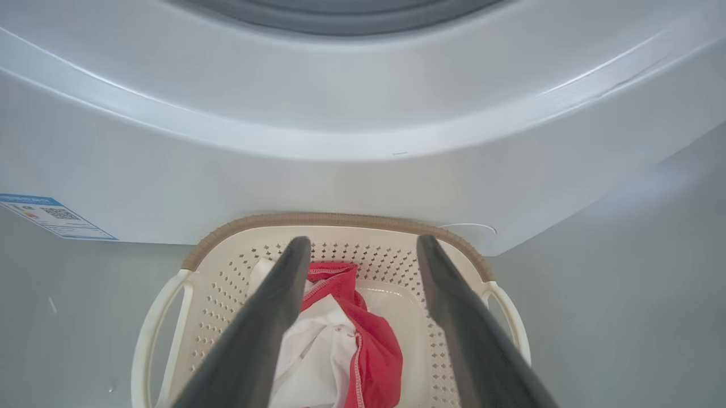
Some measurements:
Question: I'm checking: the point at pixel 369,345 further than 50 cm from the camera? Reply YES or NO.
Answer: NO

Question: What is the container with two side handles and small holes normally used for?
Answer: It is normally used for holding and carrying laundry.

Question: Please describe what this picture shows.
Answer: A gripper's two dark fingers point toward a pale basket holding red and white cloth, which sits on a grey floor in front of a large white appliance.

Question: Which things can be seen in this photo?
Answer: A pale basket, red and white cloth, a large white appliance, a blue and white sticker, a grey floor and two dark gripper fingers are in view.

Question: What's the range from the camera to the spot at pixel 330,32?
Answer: 15.0 cm

